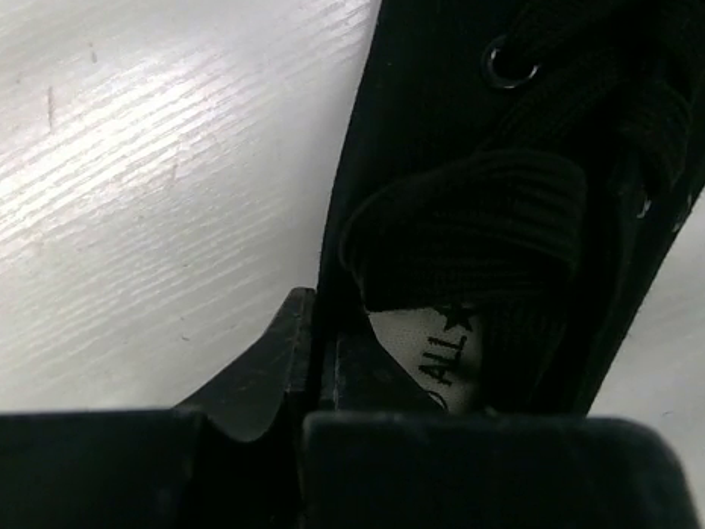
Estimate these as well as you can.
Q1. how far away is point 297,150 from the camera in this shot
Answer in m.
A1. 0.157 m

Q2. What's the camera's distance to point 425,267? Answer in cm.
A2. 13.0 cm

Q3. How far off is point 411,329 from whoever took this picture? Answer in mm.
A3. 157 mm

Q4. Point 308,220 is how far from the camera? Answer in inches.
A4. 6.4 in

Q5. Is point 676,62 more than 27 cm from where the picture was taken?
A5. No

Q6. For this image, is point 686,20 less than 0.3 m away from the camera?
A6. Yes

